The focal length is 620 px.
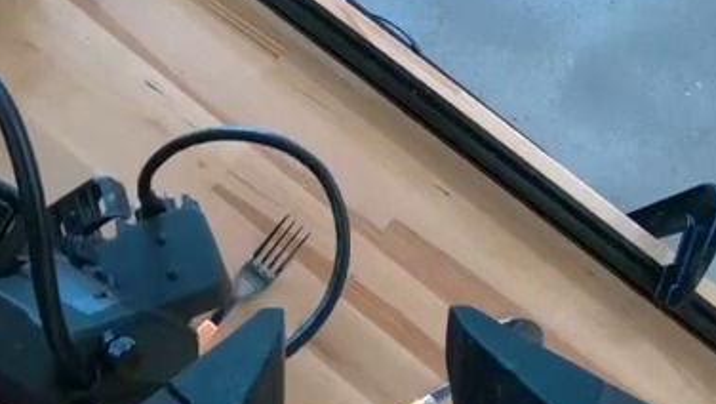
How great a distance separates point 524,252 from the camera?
466 millimetres

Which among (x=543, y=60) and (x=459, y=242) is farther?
(x=543, y=60)

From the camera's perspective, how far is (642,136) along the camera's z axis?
1470 millimetres

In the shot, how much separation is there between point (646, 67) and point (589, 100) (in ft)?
0.572

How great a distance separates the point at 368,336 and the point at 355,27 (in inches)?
9.13

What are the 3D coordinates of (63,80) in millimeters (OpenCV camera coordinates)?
(-223, -92, 456)

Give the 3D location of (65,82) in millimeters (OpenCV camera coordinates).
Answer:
(-222, -90, 455)

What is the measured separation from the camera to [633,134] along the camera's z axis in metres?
1.468

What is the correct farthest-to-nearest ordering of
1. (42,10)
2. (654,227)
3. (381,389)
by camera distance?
(654,227), (42,10), (381,389)

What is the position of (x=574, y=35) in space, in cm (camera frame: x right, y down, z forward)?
(50.9, -39.3, 151.9)

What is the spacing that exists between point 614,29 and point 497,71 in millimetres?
318

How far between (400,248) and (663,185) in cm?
118.8

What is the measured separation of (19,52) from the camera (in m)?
0.457

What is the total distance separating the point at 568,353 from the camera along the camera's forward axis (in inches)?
17.77

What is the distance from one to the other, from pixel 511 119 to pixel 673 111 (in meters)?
0.391

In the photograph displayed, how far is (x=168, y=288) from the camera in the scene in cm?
24.4

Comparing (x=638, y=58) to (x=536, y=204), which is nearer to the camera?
(x=536, y=204)

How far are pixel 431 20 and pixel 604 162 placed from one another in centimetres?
51.4

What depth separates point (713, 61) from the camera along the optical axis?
5.080 feet

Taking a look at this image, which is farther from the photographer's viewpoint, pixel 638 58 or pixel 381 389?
pixel 638 58

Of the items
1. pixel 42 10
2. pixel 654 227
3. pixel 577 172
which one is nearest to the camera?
pixel 42 10

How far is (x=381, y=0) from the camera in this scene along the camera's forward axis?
58.32 inches

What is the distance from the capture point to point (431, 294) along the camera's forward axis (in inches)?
17.71
